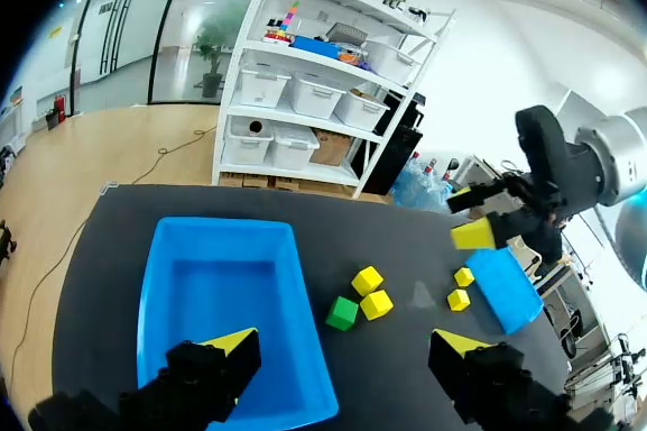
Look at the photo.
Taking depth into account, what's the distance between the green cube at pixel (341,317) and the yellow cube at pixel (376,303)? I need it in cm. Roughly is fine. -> about 6 cm
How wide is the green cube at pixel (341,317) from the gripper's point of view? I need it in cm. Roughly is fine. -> about 3 cm
